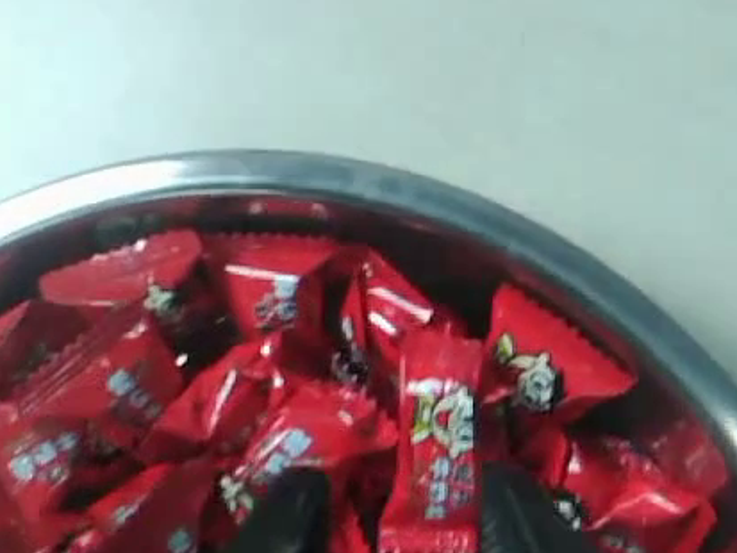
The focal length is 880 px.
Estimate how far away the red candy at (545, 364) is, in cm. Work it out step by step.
Actual size ≈ 1.9 cm
Edge pixels: (517, 405), (572, 328)
Size in pixels = √((572 − 517)² + (405 − 328)²) = 95 px
Depth = focal length × actual size / size in pixels = 880 × 1.9 / 95 = 17.6 cm
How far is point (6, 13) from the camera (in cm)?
21.6
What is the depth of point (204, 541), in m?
0.174
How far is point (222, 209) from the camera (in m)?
0.172
